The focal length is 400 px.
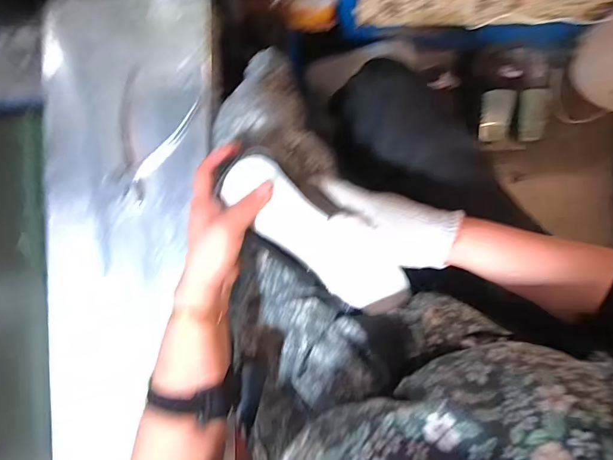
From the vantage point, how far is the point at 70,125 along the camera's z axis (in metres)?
0.524

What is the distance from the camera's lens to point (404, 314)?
0.396m

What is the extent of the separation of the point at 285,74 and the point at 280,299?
363 mm

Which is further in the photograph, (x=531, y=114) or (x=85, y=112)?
(x=531, y=114)

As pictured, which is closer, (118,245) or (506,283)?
(506,283)

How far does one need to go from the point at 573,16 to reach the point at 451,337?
95.8 cm

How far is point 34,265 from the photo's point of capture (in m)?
0.575

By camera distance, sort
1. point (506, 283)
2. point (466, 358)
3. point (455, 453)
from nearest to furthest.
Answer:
point (455, 453) → point (466, 358) → point (506, 283)

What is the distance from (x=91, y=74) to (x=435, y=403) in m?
0.549

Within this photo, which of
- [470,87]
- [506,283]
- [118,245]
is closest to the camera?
[506,283]

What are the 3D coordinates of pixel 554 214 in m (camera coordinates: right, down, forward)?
(0.771, -0.047, 1.223)

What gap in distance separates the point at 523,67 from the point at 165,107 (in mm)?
1105

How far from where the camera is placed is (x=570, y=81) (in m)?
1.225

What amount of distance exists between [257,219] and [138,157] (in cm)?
23.2

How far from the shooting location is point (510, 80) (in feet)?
3.722

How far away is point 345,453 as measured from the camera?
24.7 cm

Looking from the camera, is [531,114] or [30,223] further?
[531,114]

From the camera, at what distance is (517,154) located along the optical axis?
48.35 inches

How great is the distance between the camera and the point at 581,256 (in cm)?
33.6

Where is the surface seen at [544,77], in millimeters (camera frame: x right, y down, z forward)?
(728, -466, 1206)

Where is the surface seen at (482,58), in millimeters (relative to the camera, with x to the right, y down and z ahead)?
(519, -508, 1165)

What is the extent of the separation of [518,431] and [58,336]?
56.1 cm

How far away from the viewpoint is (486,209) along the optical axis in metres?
0.486
